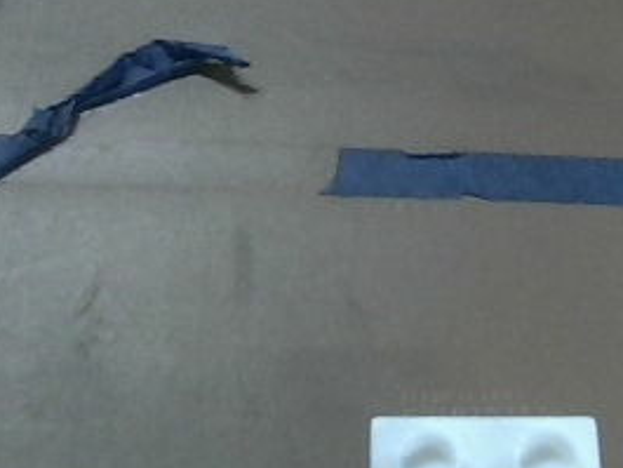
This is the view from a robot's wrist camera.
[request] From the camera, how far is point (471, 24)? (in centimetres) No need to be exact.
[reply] About 22cm.
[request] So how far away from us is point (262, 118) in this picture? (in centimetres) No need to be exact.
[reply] About 20cm.
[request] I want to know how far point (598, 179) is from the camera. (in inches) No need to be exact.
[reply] About 8in.
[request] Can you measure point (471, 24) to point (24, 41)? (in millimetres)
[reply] About 87mm.
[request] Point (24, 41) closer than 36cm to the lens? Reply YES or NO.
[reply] YES.
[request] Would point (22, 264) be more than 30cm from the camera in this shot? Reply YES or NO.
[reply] NO.
